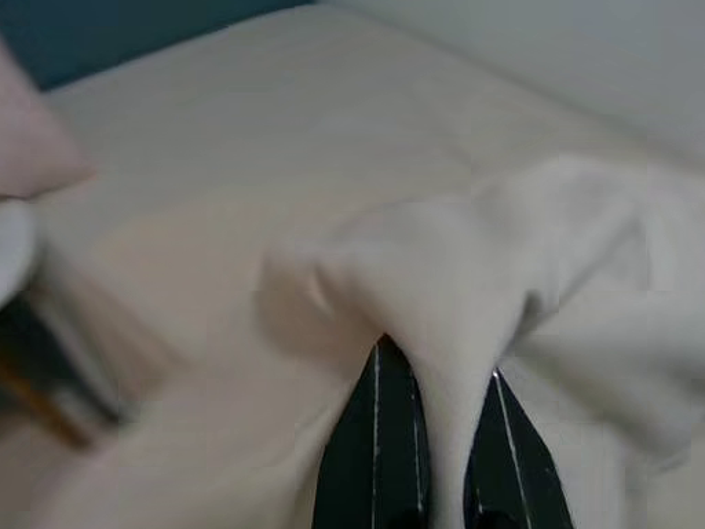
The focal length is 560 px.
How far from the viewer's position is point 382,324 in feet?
0.333

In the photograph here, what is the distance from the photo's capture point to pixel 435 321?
0.091 metres

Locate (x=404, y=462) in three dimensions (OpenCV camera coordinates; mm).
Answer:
(7, 26, 74)

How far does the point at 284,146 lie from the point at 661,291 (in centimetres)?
76.9

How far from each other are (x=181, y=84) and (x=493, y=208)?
92.5 centimetres

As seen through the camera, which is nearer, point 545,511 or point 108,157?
point 545,511

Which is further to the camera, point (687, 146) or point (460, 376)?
point (687, 146)

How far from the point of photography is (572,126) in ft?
3.076

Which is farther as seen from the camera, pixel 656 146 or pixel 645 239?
pixel 656 146

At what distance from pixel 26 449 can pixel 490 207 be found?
1.040m

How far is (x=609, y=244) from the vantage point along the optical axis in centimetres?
13.4

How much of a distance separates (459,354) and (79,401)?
40.76 inches

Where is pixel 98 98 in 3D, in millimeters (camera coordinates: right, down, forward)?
(-400, -262, 921)

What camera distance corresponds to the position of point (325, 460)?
0.076 m

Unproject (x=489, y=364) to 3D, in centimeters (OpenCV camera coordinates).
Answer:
(2.1, 1.5, 8.5)

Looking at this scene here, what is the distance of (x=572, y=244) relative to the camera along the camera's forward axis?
4.96 inches

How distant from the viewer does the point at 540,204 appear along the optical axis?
0.140 meters

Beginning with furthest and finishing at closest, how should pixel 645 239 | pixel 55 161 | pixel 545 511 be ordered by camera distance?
pixel 55 161 > pixel 645 239 > pixel 545 511

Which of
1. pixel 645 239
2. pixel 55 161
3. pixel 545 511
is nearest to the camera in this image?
pixel 545 511

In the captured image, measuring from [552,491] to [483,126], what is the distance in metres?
0.896

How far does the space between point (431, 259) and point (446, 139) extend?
31.53 inches

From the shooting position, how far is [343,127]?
0.891 m

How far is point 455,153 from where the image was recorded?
2.799 feet
